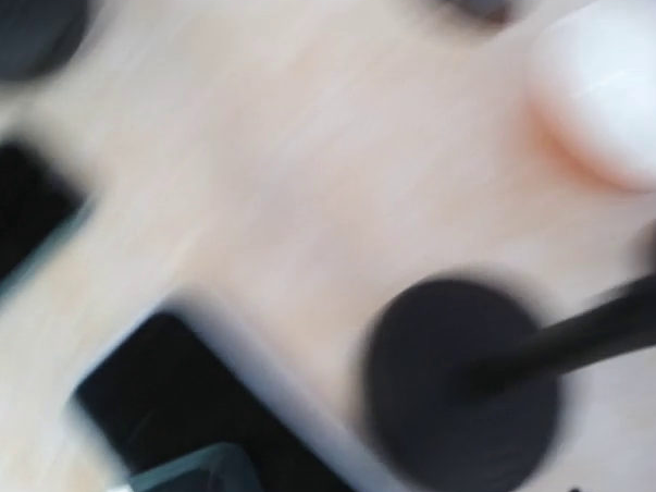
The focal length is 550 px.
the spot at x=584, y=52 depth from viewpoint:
0.322 m
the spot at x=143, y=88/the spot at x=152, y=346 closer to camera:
the spot at x=152, y=346
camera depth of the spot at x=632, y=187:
0.336 m
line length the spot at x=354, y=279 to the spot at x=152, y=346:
0.107 m
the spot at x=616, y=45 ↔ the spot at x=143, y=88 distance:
0.298 m
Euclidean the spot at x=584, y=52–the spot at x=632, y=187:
0.093 m
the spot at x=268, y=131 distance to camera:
0.310 m
